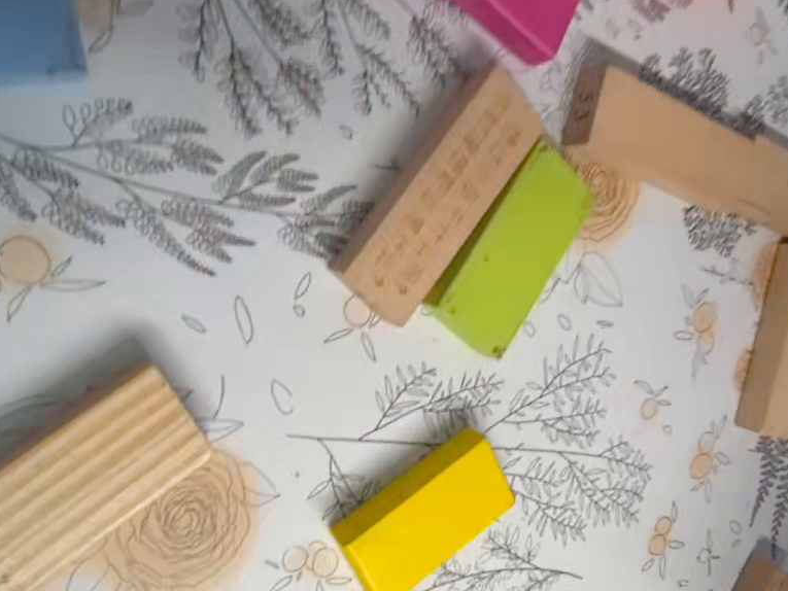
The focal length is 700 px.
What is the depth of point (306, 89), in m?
0.193
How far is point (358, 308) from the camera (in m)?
0.213
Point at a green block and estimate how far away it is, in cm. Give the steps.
Position in the image: (511, 249)
Endpoints: (457, 336), (573, 170)
Size in pixels = sqrt((573 - 457)^2 + (336 - 170)^2) = 203 px
True size ≈ 6.3 cm
Depth = focal length * true size / size in pixels = 700 * 6.3 / 203 = 21.7 cm
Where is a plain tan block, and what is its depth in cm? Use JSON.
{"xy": [437, 195], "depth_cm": 20.2}
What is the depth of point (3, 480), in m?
0.165
